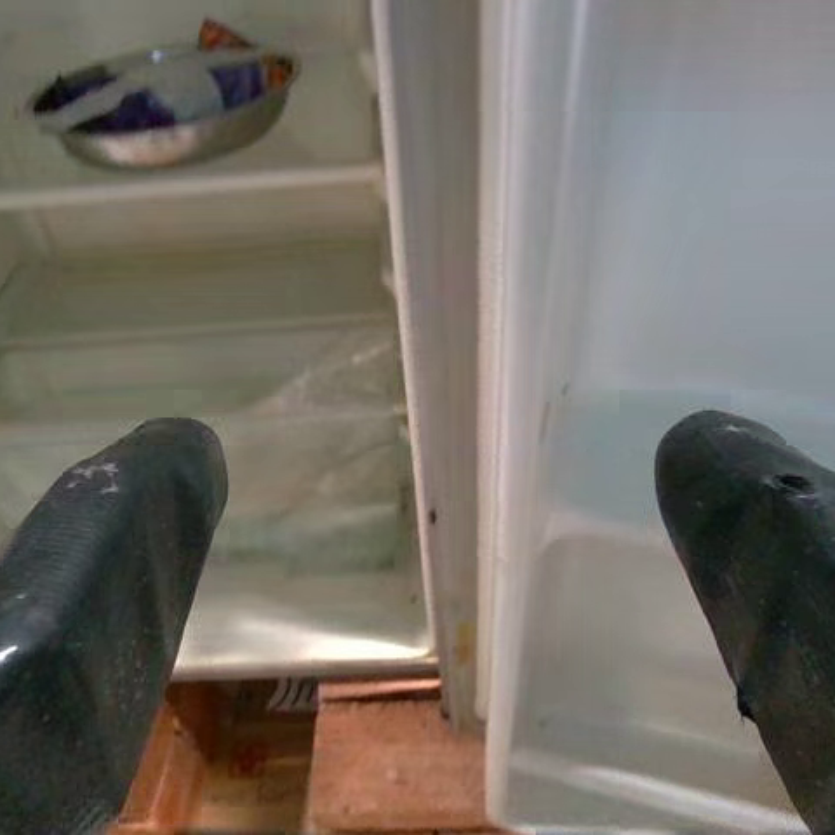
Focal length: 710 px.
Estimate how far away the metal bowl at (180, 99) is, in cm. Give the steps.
Actual size ≈ 14.5 cm
Edges: (62, 145), (293, 57)
Size in the image = √((293 - 62)² + (145 - 57)²) = 247 px
Depth = focal length · actual size / size in the image = 710 · 14.5 / 247 = 41.7 cm
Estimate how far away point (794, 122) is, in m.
0.189
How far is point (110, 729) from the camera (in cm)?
6.7
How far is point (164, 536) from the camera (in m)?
0.079
